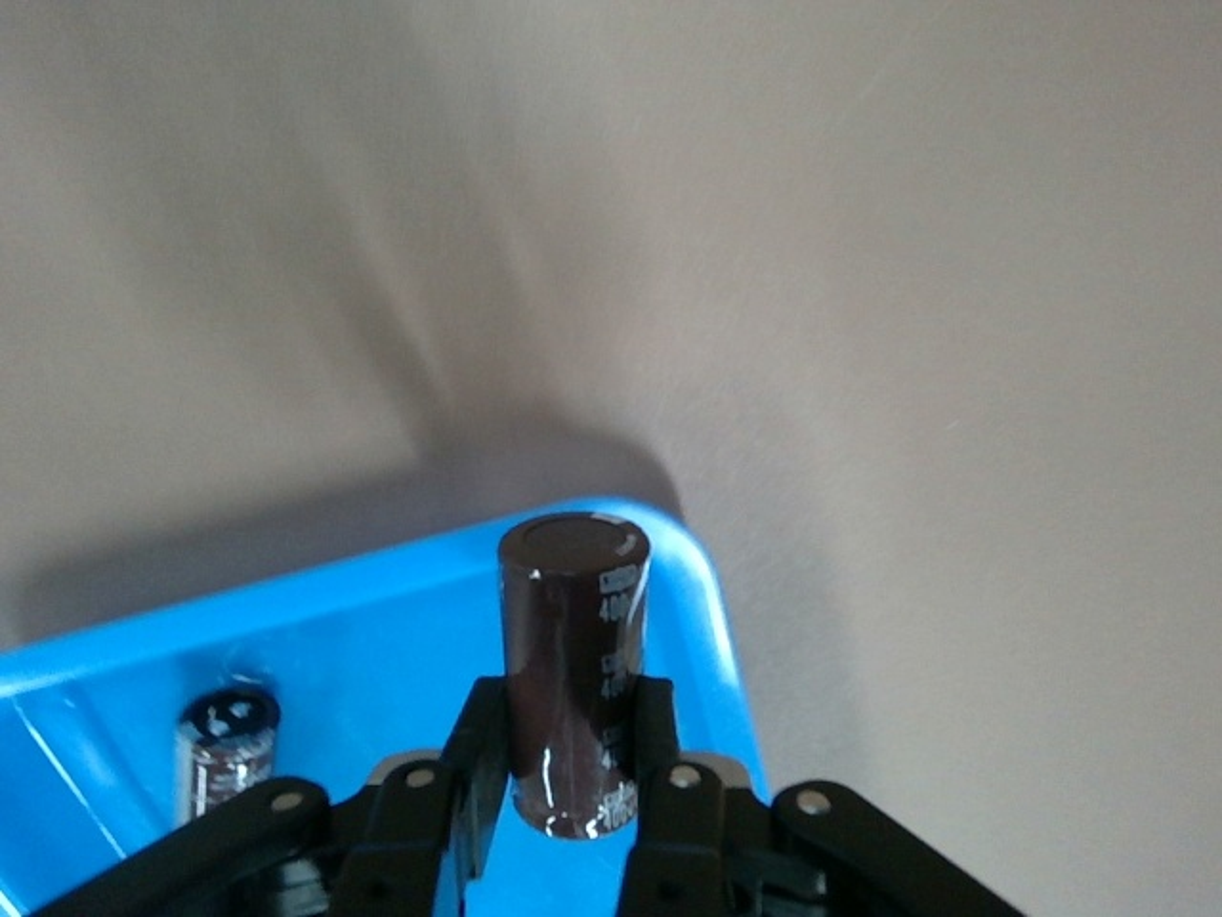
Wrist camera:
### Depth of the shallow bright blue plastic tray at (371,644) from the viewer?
About 245 mm.

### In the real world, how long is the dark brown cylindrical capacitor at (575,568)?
About 65 mm.

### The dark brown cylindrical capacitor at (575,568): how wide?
About 25 mm.

